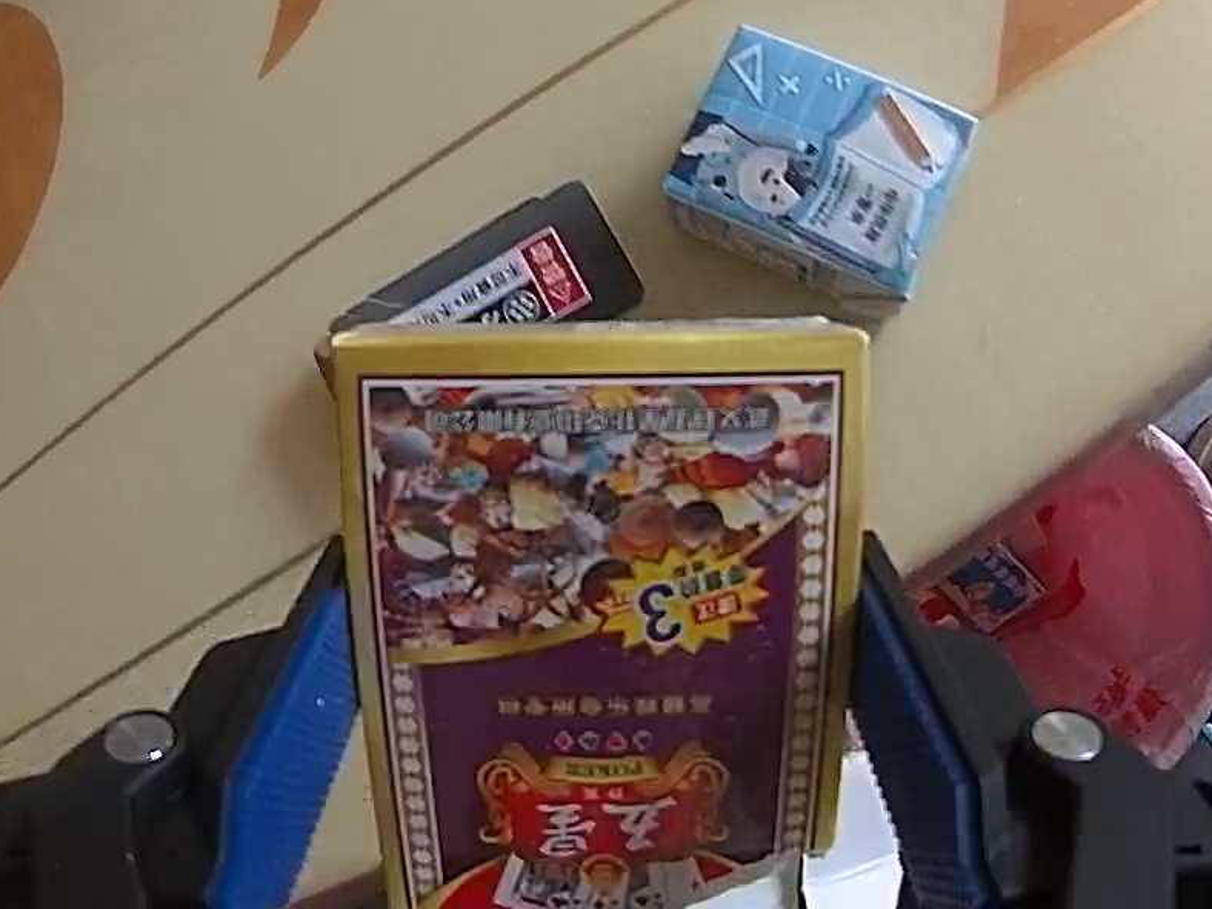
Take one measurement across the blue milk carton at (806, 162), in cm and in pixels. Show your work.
Real span ≈ 8.2 cm
Edges: (696, 114), (939, 221)
Span in the image = √((939 - 696)² + (221 - 114)²) = 266 px
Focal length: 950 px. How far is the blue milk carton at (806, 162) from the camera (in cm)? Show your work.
Depth = focal length × real span / span in the image = 950 × 8.2 / 266 = 29.3 cm
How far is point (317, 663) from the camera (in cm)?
9.4
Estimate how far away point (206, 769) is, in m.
0.07
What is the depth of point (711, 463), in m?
0.10
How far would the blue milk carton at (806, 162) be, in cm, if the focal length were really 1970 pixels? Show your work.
Depth = focal length × real span / span in the image = 1970 × 8.2 / 266 = 60.7 cm
